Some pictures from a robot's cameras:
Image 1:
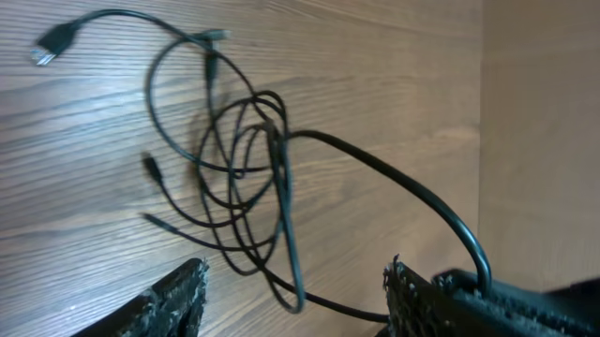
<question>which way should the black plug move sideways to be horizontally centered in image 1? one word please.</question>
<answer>Right</answer>
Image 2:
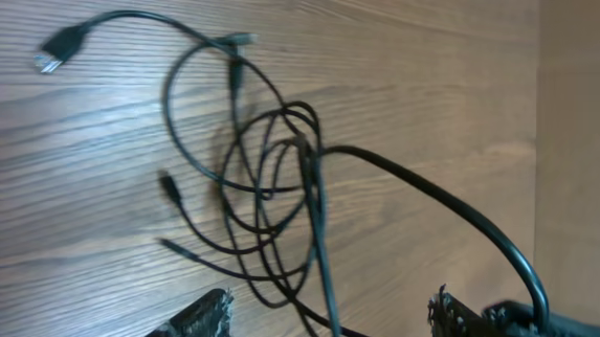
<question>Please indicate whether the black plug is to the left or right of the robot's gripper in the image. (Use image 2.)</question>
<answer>Left</answer>
